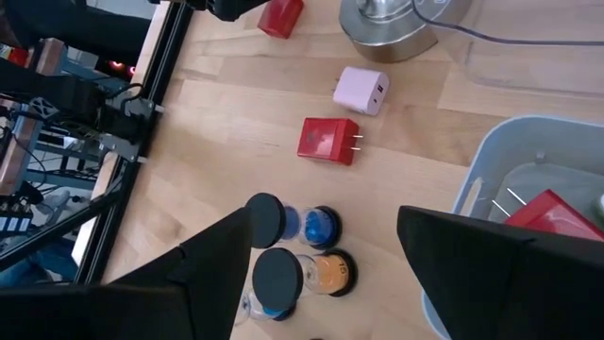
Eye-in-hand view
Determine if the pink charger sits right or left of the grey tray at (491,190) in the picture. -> left
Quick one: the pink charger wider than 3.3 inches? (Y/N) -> N
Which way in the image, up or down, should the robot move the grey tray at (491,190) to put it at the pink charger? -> up
